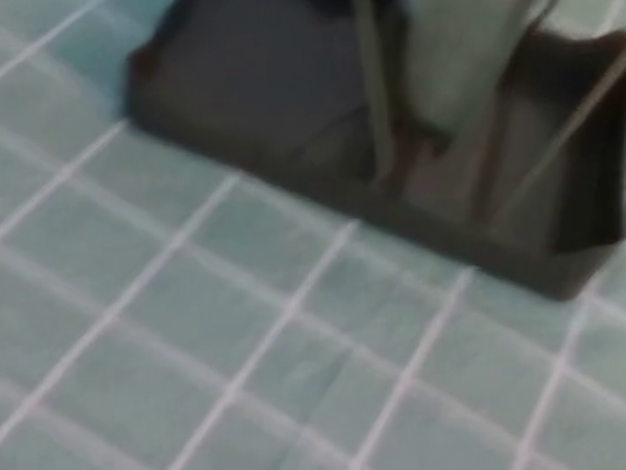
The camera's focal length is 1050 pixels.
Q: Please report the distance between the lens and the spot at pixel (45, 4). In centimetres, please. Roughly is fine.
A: roughly 44 cm
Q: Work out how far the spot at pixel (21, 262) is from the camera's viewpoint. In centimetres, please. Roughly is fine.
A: roughly 37 cm
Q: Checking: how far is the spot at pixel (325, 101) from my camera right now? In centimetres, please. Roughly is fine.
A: roughly 45 cm
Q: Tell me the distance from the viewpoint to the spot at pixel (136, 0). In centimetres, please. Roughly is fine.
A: roughly 46 cm
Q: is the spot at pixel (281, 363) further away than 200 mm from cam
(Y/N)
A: Y
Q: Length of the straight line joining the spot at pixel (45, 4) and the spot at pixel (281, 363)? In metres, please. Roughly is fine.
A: roughly 0.19 m
